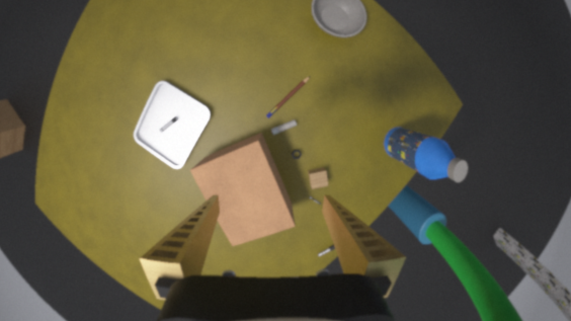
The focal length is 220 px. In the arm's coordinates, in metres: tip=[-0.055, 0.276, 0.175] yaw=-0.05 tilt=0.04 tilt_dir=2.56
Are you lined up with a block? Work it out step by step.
Block: at (318, 177)
Where the gripper would land: (273, 141)
Gap right in the picture: about 0.081 m
Gap up in the picture: about -0.060 m
Picture right, in the arm's axes = (cos(yaw), sin(yaw)) = (cos(-0.05), sin(-0.05)) = (0.999, -0.050)
Picture up, in the arm's axes = (-sin(yaw), cos(yaw)) = (0.050, 0.999)
Move = gap right * picture right + gap up * picture up = 0.081 * (0.999, -0.050) + (-0.060) * (0.050, 0.999) = (0.078, -0.064) m
New position = tip + move = (-0.055, 0.276) + (0.078, -0.064) = (0.023, 0.212) m
Length of the move = sqrt(0.078^2 + (-0.064)^2) = 0.101 m
Lined up (within 0.02 m)? 0.101 >= 0.02, so no
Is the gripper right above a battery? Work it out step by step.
Battery: at (283, 127)
Where the gripper would land: (273, 141)
Gap right in the picture: about 0.018 m
Gap up in the picture: about 0.027 m
Picture right, in the arm's axes = (cos(yaw), sin(yaw)) = (cos(-0.05), sin(-0.05)) = (0.999, -0.050)
Picture up, in the arm's axes = (-sin(yaw), cos(yaw)) = (0.050, 0.999)
Move = gap right * picture right + gap up * picture up = 0.018 * (0.999, -0.050) + 0.027 * (0.050, 0.999) = (0.019, 0.026) m
New position = tip + move = (-0.055, 0.276) + (0.019, 0.026) = (-0.036, 0.302) m
Length of the move = sqrt(0.019^2 + 0.026^2) = 0.032 m
Lined up (within 0.02 m)? 0.032 >= 0.02, so no
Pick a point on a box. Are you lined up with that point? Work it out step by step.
Box: at (246, 190)
Where the gripper would land: (273, 141)
Gap right in the picture: about -0.040 m
Gap up in the picture: about -0.062 m
Picture right, in the arm's axes = (cos(yaw), sin(yaw)) = (cos(-0.05), sin(-0.05)) = (0.999, -0.050)
Picture up, in the arm's axes = (-sin(yaw), cos(yaw)) = (0.050, 0.999)
Move = gap right * picture right + gap up * picture up = -0.040 * (0.999, -0.050) + (-0.062) * (0.050, 0.999) = (-0.043, -0.060) m
New position = tip + move = (-0.055, 0.276) + (-0.043, -0.060) = (-0.098, 0.216) m
Length of the move = sqrt((-0.043)^2 + (-0.060)^2) = 0.074 m
Lined up (within 0.02 m)? 0.074 >= 0.02, so no
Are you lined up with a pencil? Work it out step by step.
Pencil: at (287, 97)
Where the gripper would land: (273, 141)
Gap right in the picture: about 0.022 m
Gap up in the picture: about 0.078 m
Picture right, in the arm's axes = (cos(yaw), sin(yaw)) = (cos(-0.05), sin(-0.05)) = (0.999, -0.050)
Picture up, in the arm's axes = (-sin(yaw), cos(yaw)) = (0.050, 0.999)
Move = gap right * picture right + gap up * picture up = 0.022 * (0.999, -0.050) + 0.078 * (0.050, 0.999) = (0.026, 0.077) m
New position = tip + move = (-0.055, 0.276) + (0.026, 0.077) = (-0.029, 0.353) m
Length of the move = sqrt(0.026^2 + 0.077^2) = 0.081 m
Lined up (within 0.02 m)? 0.081 >= 0.02, so no
